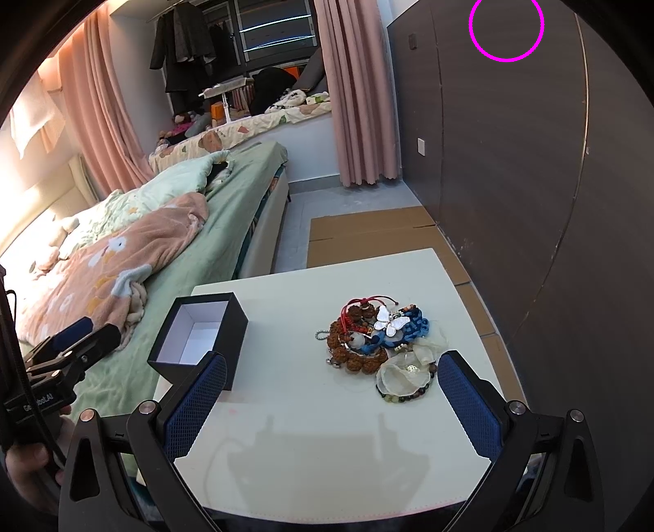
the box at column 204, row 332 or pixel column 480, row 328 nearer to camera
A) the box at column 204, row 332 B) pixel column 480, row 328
A
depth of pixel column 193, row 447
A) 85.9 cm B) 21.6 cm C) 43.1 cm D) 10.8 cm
B
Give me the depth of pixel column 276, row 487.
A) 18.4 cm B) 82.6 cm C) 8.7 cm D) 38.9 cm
A
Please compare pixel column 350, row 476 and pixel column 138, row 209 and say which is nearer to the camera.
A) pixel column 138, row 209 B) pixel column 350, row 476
B
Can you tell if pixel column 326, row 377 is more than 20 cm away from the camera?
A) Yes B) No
A
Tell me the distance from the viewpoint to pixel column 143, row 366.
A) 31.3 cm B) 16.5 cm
A
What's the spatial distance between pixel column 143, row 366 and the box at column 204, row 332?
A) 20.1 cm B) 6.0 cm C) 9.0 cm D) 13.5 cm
D
